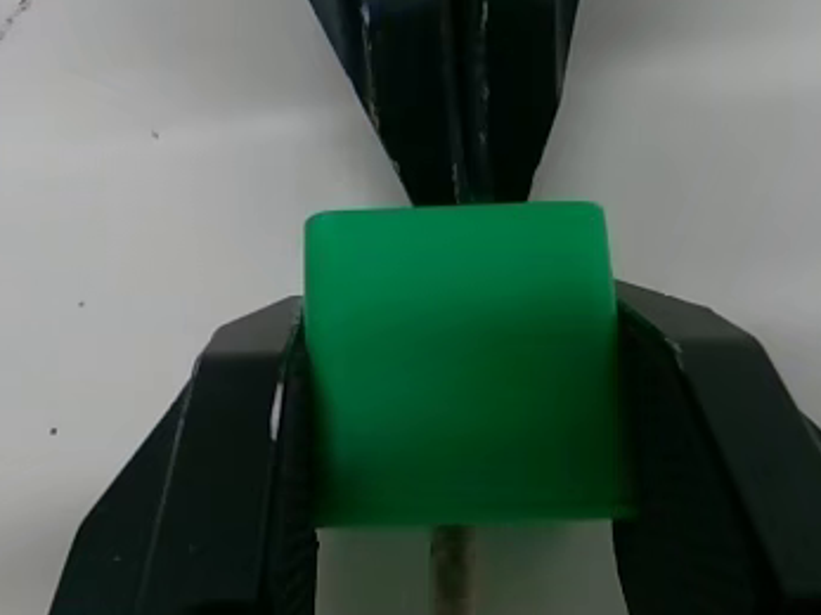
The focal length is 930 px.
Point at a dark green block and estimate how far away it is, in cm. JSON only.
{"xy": [462, 365], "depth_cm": 8.0}
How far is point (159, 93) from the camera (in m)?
0.119
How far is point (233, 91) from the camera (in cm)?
11.8
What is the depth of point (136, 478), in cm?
6.7
